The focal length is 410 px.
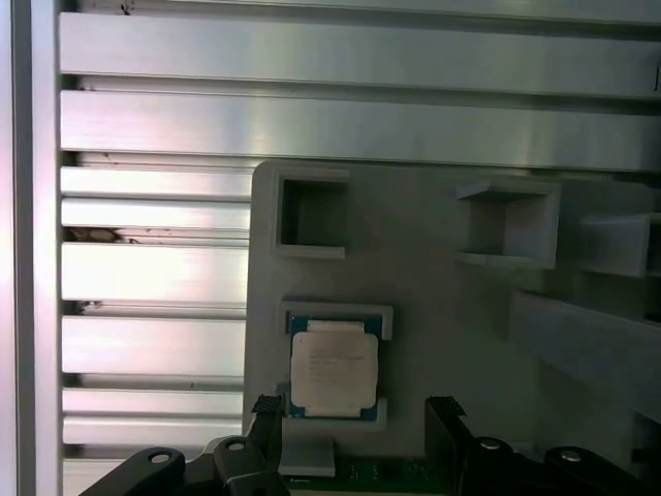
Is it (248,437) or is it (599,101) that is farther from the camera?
(599,101)

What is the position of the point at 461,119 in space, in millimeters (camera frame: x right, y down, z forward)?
(71, -72, 220)

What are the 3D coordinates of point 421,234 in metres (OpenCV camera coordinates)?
(0.048, -0.010, 0.216)

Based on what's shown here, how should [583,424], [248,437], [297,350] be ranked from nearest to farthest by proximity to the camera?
[248,437], [297,350], [583,424]

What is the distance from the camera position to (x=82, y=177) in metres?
0.216

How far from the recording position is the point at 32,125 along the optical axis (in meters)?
0.213

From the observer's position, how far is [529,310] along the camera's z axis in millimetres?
205

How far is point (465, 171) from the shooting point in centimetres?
22.1

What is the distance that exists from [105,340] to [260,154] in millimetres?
131

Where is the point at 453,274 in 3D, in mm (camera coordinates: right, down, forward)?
(66, 11, 218)

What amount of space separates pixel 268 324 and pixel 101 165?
0.124 m

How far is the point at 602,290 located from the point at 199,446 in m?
0.239

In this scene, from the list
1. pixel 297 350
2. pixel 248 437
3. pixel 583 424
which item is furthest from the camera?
pixel 583 424

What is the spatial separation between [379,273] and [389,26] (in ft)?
0.433

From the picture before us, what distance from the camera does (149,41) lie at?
0.212 m

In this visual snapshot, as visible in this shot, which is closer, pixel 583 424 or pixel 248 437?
pixel 248 437

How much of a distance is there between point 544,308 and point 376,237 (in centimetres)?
8.8

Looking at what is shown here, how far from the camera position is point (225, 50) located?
0.214m

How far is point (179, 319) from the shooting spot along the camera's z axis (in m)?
0.221

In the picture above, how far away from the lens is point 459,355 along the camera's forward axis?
221mm

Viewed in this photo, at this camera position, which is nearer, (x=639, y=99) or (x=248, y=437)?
(x=248, y=437)

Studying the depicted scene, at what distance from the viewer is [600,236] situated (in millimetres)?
204
